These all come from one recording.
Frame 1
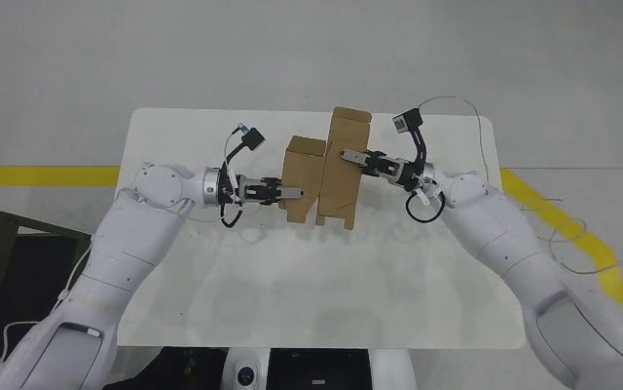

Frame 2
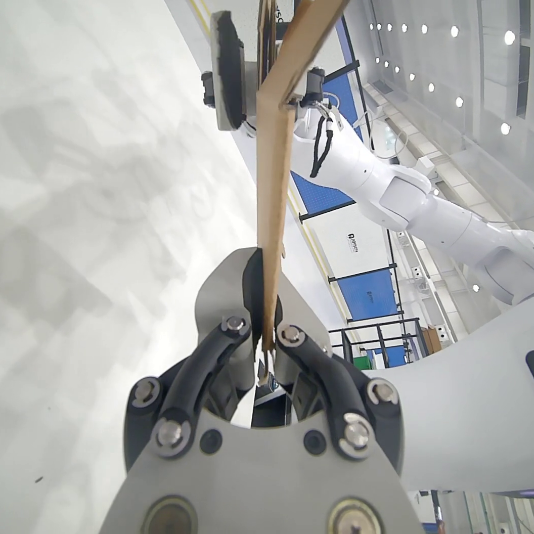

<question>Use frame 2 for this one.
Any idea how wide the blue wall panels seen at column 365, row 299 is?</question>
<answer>approx. 2.5 ft</answer>
